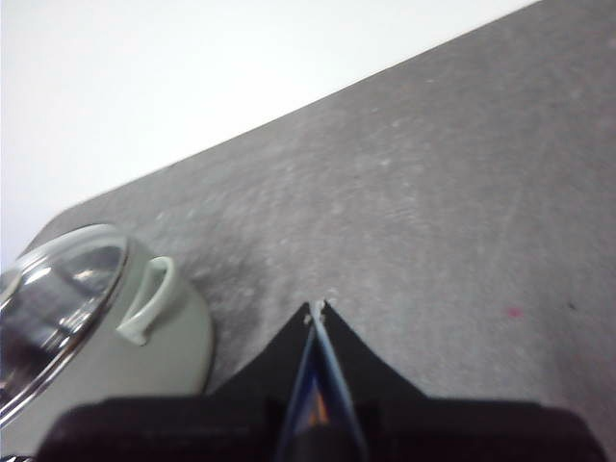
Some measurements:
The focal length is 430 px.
Measured left/right from the fingertips, the pot at pixel 144,336 sits 128 mm to the left.
The forward distance from the fingertips along the gripper's axis to the pot at pixel 144,336 is 162 mm.
Measured in the wrist cam image, the pot at pixel 144,336's vertical distance from the end effector's aim line is 121 mm down.
